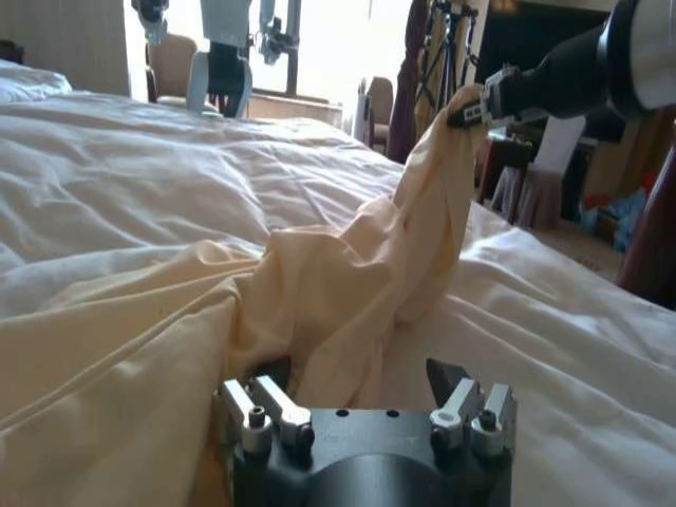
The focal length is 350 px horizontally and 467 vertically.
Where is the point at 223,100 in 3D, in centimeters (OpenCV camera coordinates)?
(-62.0, -60.4, 176.3)

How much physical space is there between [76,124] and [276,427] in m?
0.980

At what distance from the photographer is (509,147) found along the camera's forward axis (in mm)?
3164

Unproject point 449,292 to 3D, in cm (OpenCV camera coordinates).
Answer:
(12.3, 3.0, 39.9)

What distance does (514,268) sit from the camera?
47.0 centimetres

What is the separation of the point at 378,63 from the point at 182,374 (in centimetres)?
495.2

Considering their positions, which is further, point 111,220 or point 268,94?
point 268,94

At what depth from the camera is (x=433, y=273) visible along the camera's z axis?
344 millimetres

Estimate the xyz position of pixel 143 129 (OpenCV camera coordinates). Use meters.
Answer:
(-0.537, -0.256, 0.912)

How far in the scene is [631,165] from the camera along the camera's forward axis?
4229 millimetres

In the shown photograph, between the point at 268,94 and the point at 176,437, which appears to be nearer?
the point at 176,437

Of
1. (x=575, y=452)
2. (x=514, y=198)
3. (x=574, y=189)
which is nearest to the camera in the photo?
(x=575, y=452)

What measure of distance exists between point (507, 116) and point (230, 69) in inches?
61.73

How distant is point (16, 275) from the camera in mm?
325

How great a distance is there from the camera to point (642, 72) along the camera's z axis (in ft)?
0.824

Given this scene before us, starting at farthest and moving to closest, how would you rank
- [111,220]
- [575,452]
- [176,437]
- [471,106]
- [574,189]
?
[574,189], [111,220], [471,106], [575,452], [176,437]

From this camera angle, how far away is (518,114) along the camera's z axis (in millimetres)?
327

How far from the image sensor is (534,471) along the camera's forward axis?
8.70 inches

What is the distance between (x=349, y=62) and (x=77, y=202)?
458.4cm

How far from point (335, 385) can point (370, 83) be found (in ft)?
11.603

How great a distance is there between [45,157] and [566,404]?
0.748m

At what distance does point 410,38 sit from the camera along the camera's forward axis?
50.85 inches

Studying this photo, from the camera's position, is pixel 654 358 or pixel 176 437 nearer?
pixel 176 437
